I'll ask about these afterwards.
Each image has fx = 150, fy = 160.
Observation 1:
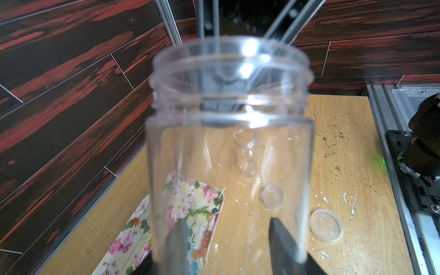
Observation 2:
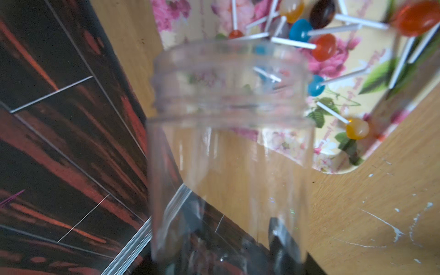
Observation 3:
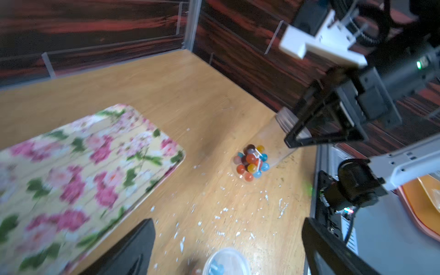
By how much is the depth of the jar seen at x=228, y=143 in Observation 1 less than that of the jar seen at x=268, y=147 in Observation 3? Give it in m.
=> 0.149
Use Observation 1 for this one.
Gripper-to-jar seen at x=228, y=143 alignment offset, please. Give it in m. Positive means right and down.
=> (0.001, -0.050)
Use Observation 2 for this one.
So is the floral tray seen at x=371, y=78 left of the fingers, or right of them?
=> right
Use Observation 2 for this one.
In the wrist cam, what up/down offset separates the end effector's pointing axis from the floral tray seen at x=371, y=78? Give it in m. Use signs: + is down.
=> -0.076
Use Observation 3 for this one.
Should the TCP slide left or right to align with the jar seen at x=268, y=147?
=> right
